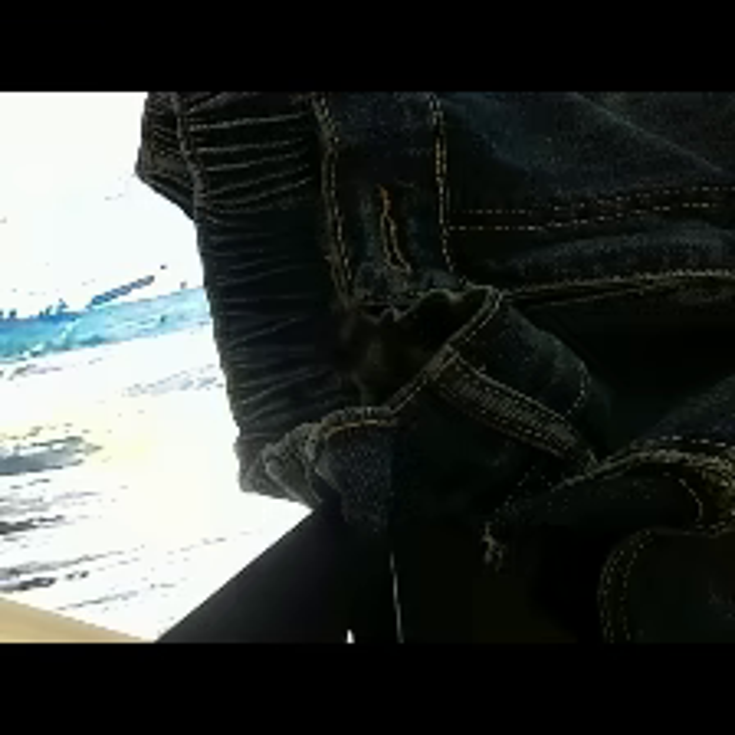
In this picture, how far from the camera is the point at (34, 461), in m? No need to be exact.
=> 0.29 meters
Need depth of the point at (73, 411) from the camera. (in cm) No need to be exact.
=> 29 centimeters
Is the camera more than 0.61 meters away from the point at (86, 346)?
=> Nope
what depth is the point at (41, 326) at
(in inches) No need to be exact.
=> 12 inches
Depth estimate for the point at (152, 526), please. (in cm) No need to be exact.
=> 29 centimeters
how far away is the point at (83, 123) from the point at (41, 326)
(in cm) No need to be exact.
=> 8 centimeters
